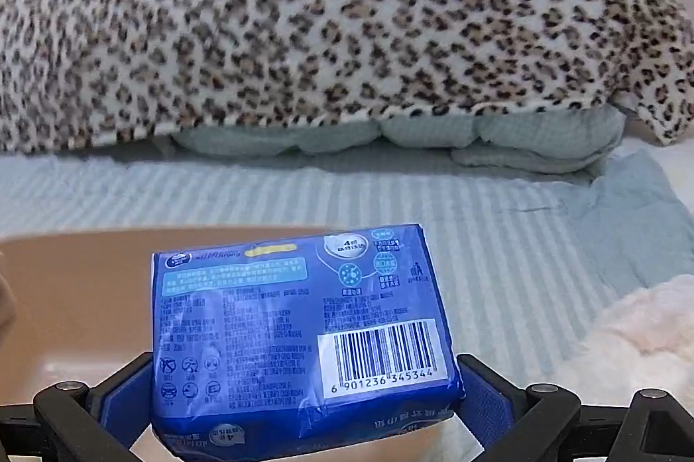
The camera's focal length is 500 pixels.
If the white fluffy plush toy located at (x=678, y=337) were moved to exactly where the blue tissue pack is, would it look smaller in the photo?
no
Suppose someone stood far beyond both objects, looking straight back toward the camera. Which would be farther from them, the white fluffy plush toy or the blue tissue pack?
the blue tissue pack
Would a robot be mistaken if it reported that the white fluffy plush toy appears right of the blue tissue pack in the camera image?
no
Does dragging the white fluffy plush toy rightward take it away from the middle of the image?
yes
